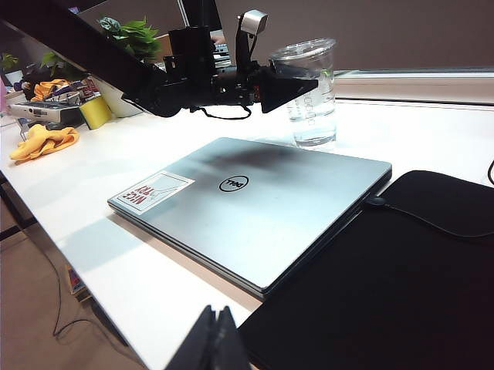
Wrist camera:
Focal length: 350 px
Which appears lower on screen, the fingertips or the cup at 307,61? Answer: the fingertips
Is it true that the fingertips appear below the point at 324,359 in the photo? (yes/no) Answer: no
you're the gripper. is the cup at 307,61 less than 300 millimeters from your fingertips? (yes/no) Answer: no
